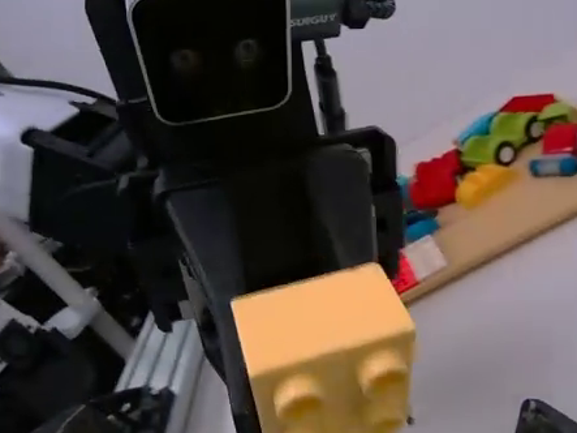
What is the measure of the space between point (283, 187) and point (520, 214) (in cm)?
39.4

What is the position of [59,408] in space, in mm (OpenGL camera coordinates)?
(-180, -151, -398)

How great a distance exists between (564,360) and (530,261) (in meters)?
0.12

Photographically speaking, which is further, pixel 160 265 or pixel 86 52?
pixel 86 52

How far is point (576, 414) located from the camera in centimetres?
30.3

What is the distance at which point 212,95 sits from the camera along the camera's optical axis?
162mm

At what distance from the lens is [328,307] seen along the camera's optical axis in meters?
0.10

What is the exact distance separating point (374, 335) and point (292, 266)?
8.1cm

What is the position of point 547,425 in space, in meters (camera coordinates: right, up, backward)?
(0.039, -0.031, -0.073)

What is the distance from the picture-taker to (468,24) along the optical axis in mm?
753

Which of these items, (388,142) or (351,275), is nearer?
(351,275)

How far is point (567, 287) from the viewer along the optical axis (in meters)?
0.39

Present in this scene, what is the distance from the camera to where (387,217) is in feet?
0.67

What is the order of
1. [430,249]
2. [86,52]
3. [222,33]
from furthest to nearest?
[86,52], [430,249], [222,33]

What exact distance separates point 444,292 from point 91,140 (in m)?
0.33

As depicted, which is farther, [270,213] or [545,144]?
[545,144]

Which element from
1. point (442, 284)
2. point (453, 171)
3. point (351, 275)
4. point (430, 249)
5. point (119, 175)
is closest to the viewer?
point (351, 275)

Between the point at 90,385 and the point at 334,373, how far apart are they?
1.318 feet

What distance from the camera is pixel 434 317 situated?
1.472 ft

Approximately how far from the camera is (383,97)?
2.611 ft

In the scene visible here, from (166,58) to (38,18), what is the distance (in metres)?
0.71

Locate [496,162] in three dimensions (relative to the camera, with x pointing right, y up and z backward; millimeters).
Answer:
(234, 60, -569)

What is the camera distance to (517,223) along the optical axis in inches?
19.01
